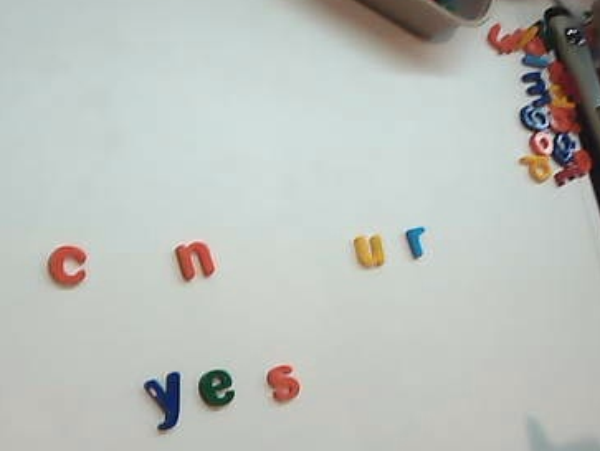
[INFO] more distant: the surface at column 552, row 327 or the surface at column 176, row 382: The surface at column 552, row 327
[INFO] more distant: the surface at column 270, row 121 or the surface at column 561, row 311: The surface at column 561, row 311
[INFO] more distant: the surface at column 582, row 443 or the surface at column 336, row 423: The surface at column 582, row 443
